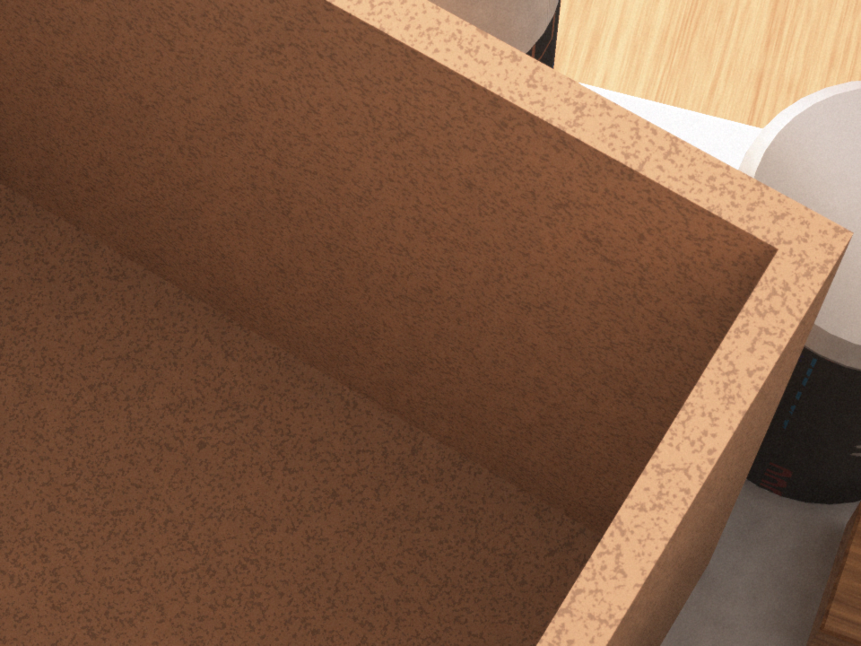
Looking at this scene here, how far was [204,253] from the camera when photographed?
58.1cm

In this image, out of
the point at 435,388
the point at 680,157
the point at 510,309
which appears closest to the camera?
the point at 680,157

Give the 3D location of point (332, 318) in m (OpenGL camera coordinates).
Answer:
(-0.025, 0.001, -0.567)

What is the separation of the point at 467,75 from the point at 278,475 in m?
0.222

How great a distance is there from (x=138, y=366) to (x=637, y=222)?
0.234 metres

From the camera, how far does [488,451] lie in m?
0.588

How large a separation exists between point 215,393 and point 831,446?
0.168m

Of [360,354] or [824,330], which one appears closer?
[824,330]

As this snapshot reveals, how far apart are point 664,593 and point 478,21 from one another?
0.438 feet

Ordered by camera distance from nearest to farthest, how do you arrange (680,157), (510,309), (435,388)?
1. (680,157)
2. (510,309)
3. (435,388)

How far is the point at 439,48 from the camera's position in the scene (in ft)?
1.327

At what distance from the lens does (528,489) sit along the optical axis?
1.958 feet

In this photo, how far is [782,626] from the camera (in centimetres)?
59.0

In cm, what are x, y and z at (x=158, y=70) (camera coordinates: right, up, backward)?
(-5.9, 5.5, -48.7)

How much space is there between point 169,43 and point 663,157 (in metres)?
0.124

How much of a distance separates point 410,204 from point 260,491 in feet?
0.504

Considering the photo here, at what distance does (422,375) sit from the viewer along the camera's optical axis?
0.565 metres

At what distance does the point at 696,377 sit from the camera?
462 millimetres

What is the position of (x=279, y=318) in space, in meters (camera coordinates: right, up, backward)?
(-0.040, 0.001, -0.593)

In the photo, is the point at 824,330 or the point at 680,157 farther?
the point at 824,330

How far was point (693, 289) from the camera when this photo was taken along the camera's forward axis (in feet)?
1.395

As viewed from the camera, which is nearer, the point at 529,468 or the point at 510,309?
the point at 510,309

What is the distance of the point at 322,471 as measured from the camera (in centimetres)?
60.3
